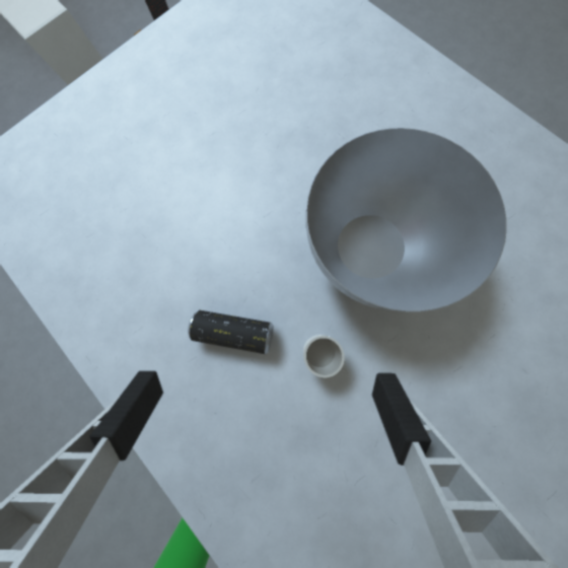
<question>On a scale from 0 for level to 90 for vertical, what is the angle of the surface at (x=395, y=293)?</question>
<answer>Approx. 52°</answer>
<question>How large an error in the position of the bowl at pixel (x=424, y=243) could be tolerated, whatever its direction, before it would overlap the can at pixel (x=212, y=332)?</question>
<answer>Approx. 12 cm</answer>
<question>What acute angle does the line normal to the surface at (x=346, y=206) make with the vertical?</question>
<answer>Approx. 46°</answer>
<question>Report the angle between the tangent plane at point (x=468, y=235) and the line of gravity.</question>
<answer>Approx. 18°</answer>
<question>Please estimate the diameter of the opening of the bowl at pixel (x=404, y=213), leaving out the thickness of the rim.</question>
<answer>Approx. 25 cm</answer>
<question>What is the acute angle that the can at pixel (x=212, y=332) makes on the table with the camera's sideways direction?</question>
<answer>Approx. 10°</answer>
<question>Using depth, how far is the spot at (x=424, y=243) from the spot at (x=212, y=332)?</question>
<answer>Approx. 39 cm</answer>
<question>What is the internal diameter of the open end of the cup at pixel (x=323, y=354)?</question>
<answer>Approx. 5 cm</answer>
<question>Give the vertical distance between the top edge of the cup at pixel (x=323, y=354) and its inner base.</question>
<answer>Approx. 5 cm</answer>
